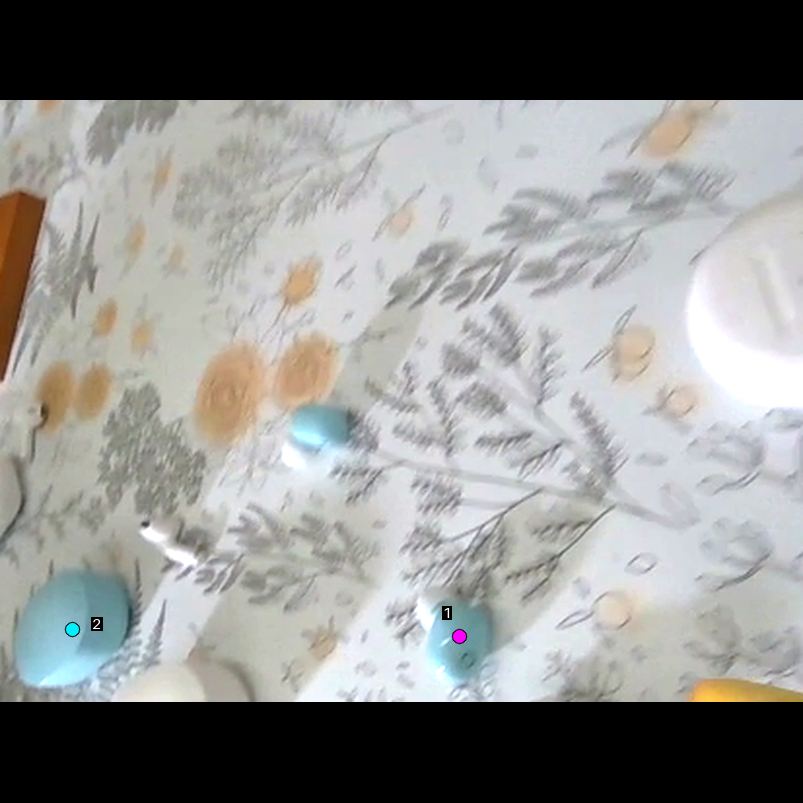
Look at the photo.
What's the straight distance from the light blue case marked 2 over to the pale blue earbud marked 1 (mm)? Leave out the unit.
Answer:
170
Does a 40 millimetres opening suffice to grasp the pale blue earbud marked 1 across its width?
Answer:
yep
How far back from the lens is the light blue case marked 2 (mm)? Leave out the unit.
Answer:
305
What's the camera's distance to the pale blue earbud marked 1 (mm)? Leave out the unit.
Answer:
203
